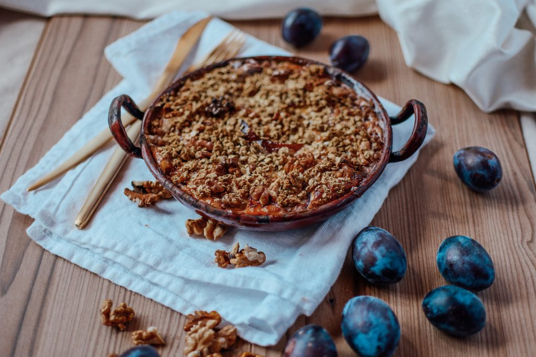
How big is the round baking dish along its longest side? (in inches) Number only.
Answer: 8.4
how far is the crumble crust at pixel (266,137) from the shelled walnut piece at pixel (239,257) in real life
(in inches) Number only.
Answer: 3.9
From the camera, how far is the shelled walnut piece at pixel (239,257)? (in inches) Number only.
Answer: 21.4
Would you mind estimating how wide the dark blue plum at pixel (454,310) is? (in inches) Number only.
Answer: 1.2
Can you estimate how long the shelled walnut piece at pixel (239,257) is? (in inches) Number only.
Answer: 1.4
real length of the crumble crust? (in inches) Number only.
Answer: 7.0
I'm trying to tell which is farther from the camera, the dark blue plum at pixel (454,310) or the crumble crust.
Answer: crumble crust
